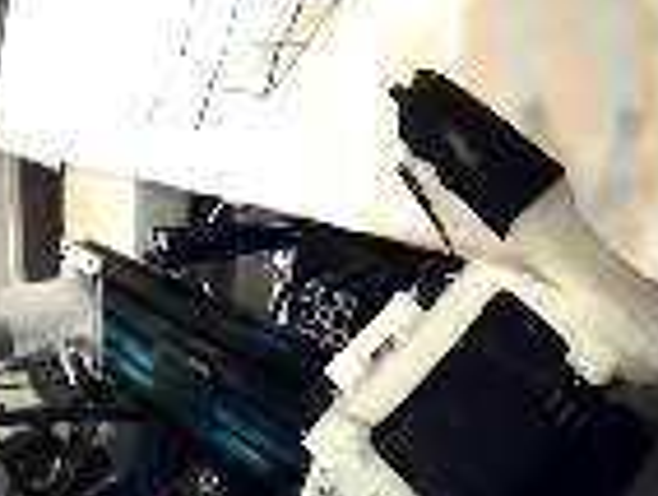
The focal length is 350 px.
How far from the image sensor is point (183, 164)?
396mm

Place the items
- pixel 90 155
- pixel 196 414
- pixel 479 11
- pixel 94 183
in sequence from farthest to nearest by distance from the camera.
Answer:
pixel 94 183
pixel 90 155
pixel 196 414
pixel 479 11

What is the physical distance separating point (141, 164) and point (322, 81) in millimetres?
286

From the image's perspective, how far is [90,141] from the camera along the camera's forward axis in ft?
1.645

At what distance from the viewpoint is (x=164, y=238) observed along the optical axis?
41.5cm

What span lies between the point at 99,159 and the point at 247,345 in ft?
1.366

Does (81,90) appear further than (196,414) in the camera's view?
Yes

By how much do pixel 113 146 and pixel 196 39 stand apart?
0.229 meters

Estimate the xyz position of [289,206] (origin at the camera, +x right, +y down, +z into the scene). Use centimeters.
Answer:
(-3.6, -3.9, 33.7)

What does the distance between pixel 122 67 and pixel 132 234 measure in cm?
72.0

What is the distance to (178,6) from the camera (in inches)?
14.50

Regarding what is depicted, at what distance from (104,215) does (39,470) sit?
96.1 centimetres

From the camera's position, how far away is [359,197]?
30.3cm

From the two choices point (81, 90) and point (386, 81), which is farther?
point (81, 90)

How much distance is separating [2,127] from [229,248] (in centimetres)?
105.1

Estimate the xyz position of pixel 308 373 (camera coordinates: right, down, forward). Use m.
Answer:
(-0.014, 0.103, 0.289)

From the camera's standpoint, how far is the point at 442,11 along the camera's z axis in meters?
0.250

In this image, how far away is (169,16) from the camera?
378 millimetres

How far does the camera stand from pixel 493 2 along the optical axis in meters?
0.231

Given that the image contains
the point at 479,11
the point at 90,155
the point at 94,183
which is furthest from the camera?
the point at 94,183

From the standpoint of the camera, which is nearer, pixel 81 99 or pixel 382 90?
pixel 382 90

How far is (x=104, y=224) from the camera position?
1.103m

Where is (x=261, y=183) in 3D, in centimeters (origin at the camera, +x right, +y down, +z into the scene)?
(-6.5, -6.4, 34.6)
